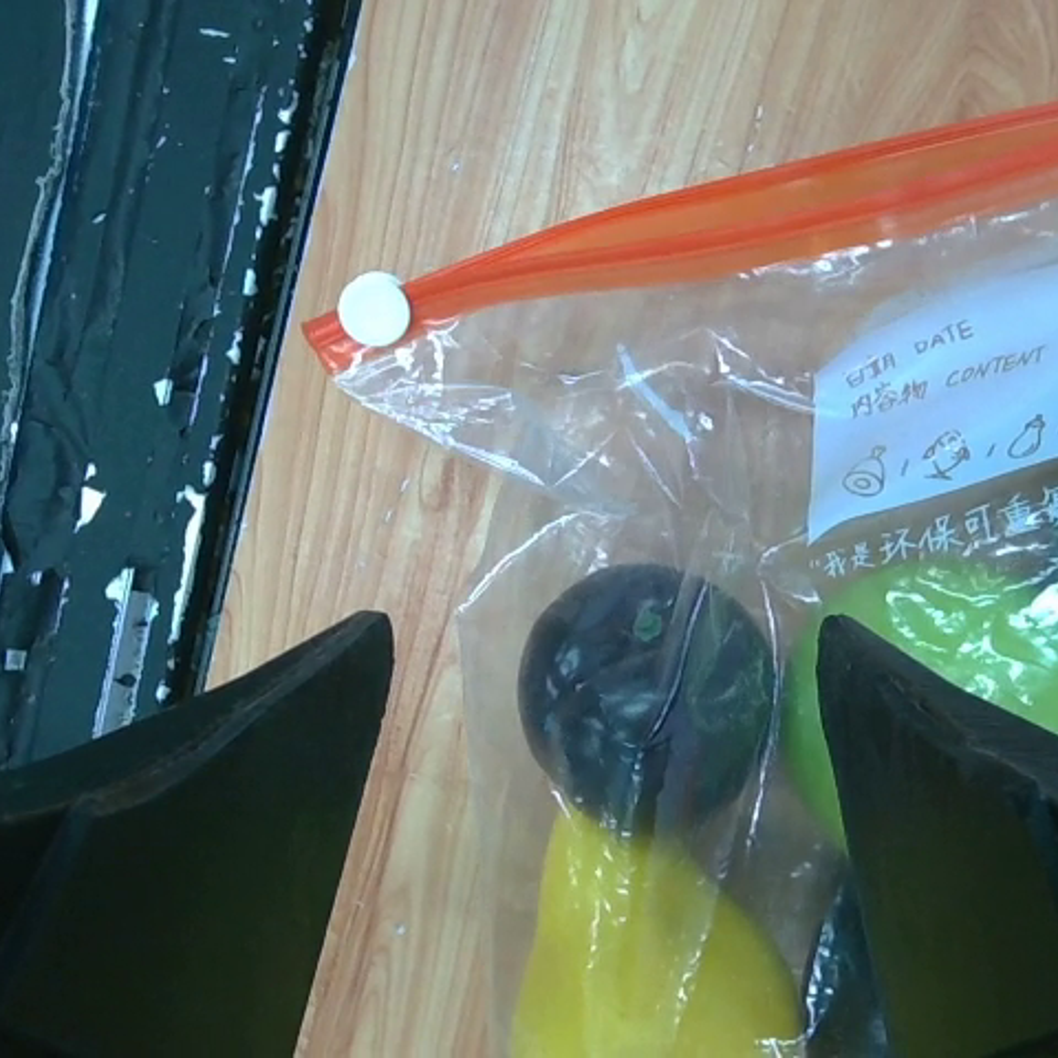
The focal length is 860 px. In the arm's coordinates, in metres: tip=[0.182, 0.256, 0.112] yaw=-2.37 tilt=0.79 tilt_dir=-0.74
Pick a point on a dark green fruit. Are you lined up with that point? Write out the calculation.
Dark green fruit: pixel (646, 684)
Spot straight below the gripper: (622, 591)
Error right in the image ~ 0.006 m
Error up in the image ~ -0.020 m
Image right, in the arm's axes = (cos(yaw), sin(yaw)) = (cos(-2.37), sin(-2.37)) = (-0.717, -0.697)
Image up, in the arm's axes = (-sin(yaw), cos(yaw)) = (0.697, -0.717)
Move = error right * image right + error up * image up = 0.006 * (-0.717, -0.697) + (-0.020) * (0.697, -0.717) = (-0.018, 0.010) m
Target = tip + move = (0.182, 0.256) + (-0.018, 0.010) = (0.164, 0.266) m
Distance to move = sqrt((-0.018)**2 + 0.010**2) = 0.021 m
Lined up (within 0.02 m)? 0.021 >= 0.02, so no
